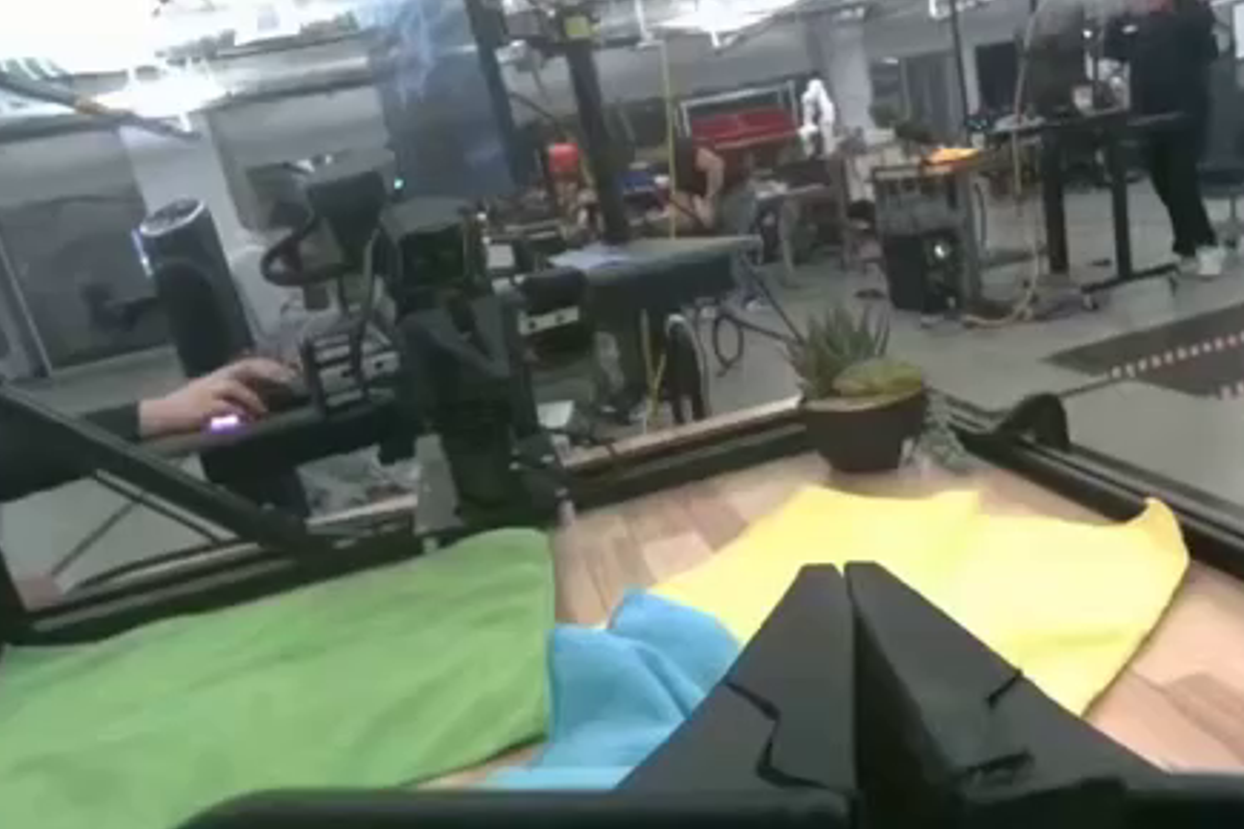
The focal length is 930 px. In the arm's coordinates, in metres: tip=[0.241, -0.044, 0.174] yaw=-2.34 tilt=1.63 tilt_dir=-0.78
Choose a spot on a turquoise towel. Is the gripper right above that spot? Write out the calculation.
Turquoise towel: at (633, 673)
Going straight down, the gripper lands: below the picture
Gap right in the picture ≈ -0.081 m
Gap up in the picture ≈ 0.262 m
Picture right, in the arm's axes = (cos(yaw), sin(yaw)) = (cos(-2.34), sin(-2.34)) = (-0.696, -0.718)
Picture up, in the arm's axes = (-sin(yaw), cos(yaw)) = (0.718, -0.696)
Move = gap right × picture right + gap up × picture up = -0.081 × (-0.696, -0.718) + 0.262 × (0.718, -0.696) = (0.244, -0.124) m
Goal = tip + move = (0.241, -0.044) + (0.244, -0.124) = (0.485, -0.168) m
Distance to move = √(0.244² + (-0.124)²) = 0.274 m
Lined up (within 0.02 m)? 0.274 ≥ 0.02, so no
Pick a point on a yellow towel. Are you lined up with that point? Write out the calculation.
Yellow towel: at (1059, 587)
Going straight down, the gripper lands: below the picture
Gap right in the picture ≈ 0.135 m
Gap up in the picture ≈ 0.358 m
Picture right, in the arm's axes = (cos(yaw), sin(yaw)) = (cos(-2.34), sin(-2.34)) = (-0.696, -0.718)
Picture up, in the arm's axes = (-sin(yaw), cos(yaw)) = (0.718, -0.696)
Move = gap right × picture right + gap up × picture up = 0.135 × (-0.696, -0.718) + 0.358 × (0.718, -0.696) = (0.163, -0.346) m
Goal = tip + move = (0.241, -0.044) + (0.163, -0.346) = (0.404, -0.390) m
Distance to move = √(0.163² + (-0.346)²) = 0.382 m
Lined up (within 0.02 m)? 0.382 ≥ 0.02, so no
